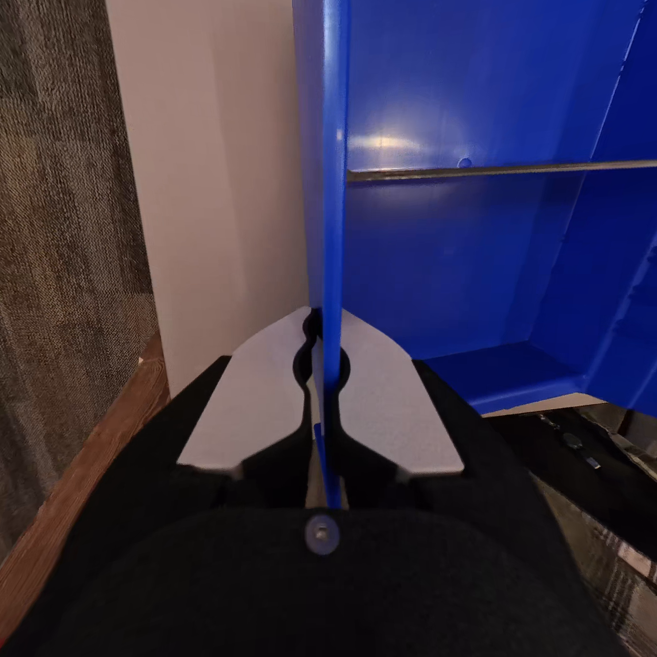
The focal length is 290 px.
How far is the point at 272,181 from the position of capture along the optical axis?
248 mm

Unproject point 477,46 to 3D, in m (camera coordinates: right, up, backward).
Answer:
(0.074, 0.141, -0.149)

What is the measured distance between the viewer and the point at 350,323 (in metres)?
0.11

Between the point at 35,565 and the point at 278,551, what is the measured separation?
0.46 m

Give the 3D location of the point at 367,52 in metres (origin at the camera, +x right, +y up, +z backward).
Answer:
(0.018, 0.130, -0.140)

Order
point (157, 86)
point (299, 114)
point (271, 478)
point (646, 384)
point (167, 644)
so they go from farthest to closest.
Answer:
point (157, 86) → point (646, 384) → point (299, 114) → point (271, 478) → point (167, 644)

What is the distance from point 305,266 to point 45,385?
1.20 meters

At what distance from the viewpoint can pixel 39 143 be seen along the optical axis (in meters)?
0.75

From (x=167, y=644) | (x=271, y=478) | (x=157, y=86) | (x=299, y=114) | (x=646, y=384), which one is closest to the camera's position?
(x=167, y=644)

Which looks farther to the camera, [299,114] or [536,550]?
[299,114]

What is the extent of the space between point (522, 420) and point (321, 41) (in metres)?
0.58

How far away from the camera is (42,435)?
3.448 ft

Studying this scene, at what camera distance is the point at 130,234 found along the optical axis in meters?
0.87

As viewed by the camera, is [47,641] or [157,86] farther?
[157,86]

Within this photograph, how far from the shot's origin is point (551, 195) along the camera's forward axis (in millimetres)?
195

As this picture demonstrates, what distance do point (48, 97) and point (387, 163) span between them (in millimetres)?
1037

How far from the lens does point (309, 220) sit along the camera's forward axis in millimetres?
122

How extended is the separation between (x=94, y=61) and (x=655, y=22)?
105.3 cm

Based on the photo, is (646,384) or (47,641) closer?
(47,641)

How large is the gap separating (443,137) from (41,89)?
3.476 ft

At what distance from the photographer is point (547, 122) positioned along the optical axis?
0.17 metres

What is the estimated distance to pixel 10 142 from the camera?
29.19 inches

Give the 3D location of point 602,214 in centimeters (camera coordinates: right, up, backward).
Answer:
(17.3, 7.3, -18.9)
